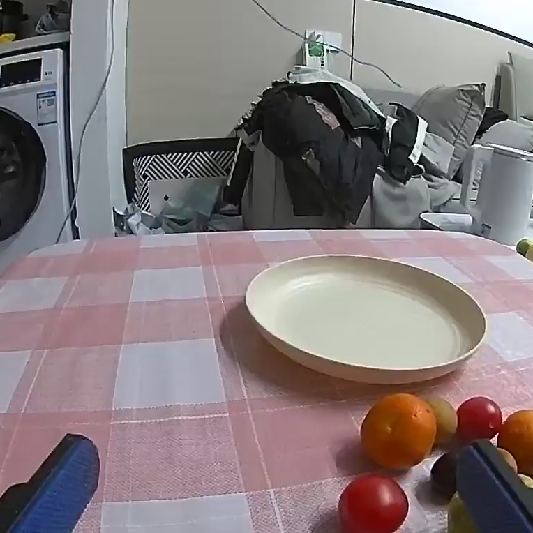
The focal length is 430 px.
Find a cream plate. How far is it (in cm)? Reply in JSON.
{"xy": [348, 316], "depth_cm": 36.4}
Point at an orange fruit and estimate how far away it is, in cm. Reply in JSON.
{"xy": [398, 430], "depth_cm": 20.7}
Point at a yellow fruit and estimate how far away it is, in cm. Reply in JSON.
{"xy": [445, 414], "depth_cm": 22.9}
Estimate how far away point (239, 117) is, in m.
1.815
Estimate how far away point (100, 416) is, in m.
0.246
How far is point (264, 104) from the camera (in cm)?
122.6
